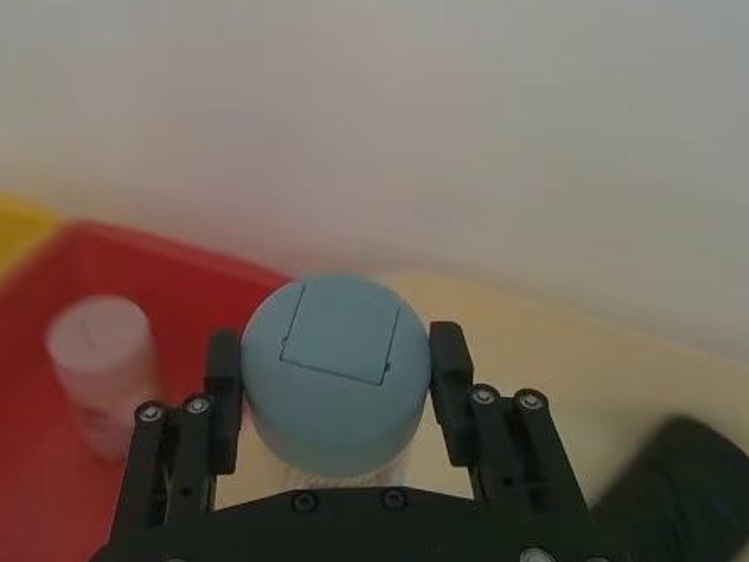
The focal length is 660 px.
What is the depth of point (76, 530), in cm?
35.1
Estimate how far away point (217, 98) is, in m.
0.454
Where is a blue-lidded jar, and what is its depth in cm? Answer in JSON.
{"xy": [335, 365], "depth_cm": 15.8}
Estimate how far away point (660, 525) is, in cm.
34.6
